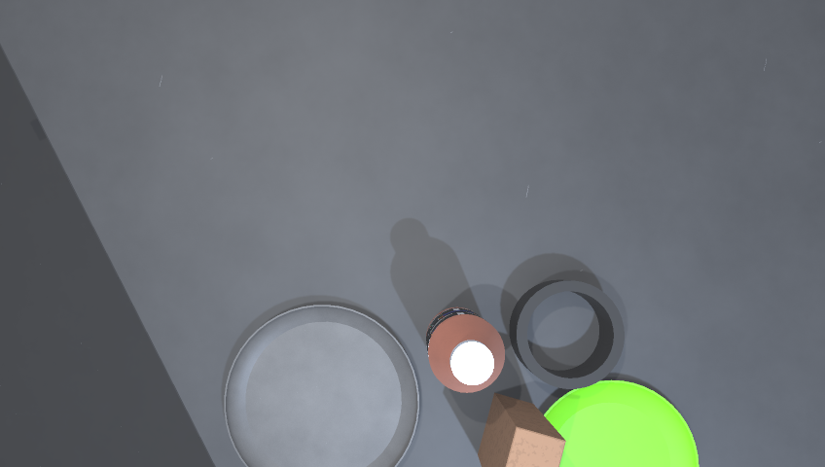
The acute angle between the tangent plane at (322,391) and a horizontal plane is 0°.
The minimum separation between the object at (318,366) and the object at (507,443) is 2.5 in.
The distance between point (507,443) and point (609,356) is 5.5 in.
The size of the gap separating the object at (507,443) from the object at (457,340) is 1.3 in.
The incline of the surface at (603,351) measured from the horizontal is 90°.
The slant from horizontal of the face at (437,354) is 65°.
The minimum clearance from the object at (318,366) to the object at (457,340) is 0.7 in.
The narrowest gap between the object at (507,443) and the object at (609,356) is 1.0 in.
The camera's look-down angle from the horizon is 87°.
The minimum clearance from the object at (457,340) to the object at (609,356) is 0.8 in.
